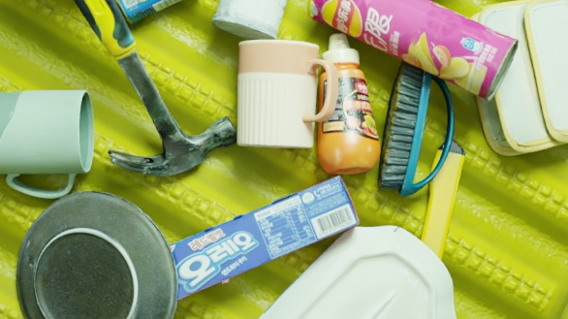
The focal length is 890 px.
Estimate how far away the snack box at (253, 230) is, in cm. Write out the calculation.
Opposite edges: (176, 272), (352, 200)
Real size ≈ 19.4 cm
Size in pixels = sqrt((352 - 176)^2 + (272 - 200)^2) = 190 px
Depth = focal length * real size / size in pixels = 890 * 19.4 / 190 = 90.9 cm
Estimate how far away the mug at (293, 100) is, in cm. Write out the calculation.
Opposite edges: (286, 40), (286, 148)
Real size ≈ 11.0 cm
Size in pixels = 148 - 40 = 108 px
Depth = focal length * real size / size in pixels = 890 * 11.0 / 108 = 90.6 cm
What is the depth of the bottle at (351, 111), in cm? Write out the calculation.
Opposite edges: (345, 34), (345, 175)
Real size ≈ 14.8 cm
Size in pixels = 175 - 34 = 141 px
Depth = focal length * real size / size in pixels = 890 * 14.8 / 141 = 93.4 cm
